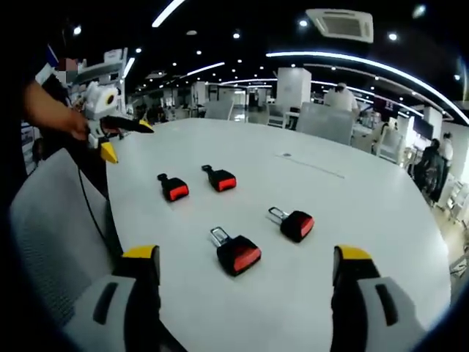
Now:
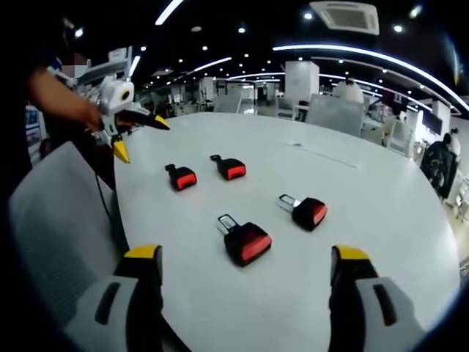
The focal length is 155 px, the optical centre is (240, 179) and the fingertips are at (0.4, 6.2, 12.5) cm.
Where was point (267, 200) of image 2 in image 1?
[256, 212]
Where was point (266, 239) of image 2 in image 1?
[256, 251]
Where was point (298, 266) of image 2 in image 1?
[287, 276]
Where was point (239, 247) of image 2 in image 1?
[232, 258]
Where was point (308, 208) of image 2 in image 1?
[296, 221]
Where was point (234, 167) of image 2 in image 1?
[225, 179]
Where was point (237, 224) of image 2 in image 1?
[228, 236]
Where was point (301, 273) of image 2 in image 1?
[289, 282]
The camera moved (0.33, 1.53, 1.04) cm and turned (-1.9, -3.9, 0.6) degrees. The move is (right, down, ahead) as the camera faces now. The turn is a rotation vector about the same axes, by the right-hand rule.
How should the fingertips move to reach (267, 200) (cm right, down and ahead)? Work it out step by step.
In image 1: (256, 212)
Lens distortion: small
Corrected for the turn = (256, 212) rotated by (1.9, 3.9, -0.6) degrees = (267, 207)
Shift in y = 207 - 200 = 7 px, too small to triangulate
Estimated depth: about 28.5 cm
Right of the camera: about 5.1 cm
Down from the camera: about 4.0 cm
From the fingertips = (right, down, depth) - fingertips = (5.1, 4.0, 28.5) - (0.4, 6.2, 12.5) = (4.7, -2.2, 16.0) cm
Between the fingers? no
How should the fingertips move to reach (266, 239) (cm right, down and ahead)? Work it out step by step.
In image 1: (256, 251)
Lens distortion: small
Corrected for the turn = (256, 251) rotated by (1.9, 3.9, -0.6) degrees = (267, 245)
Shift in y = 245 - 239 = 6 px, too small to triangulate
Estimated depth: about 17.9 cm
Right of the camera: about 3.2 cm
Down from the camera: about 7.4 cm
From the fingertips = (right, down, depth) - fingertips = (3.2, 7.4, 17.9) - (0.4, 6.2, 12.5) = (2.8, 1.2, 5.4) cm
Between the fingers? no
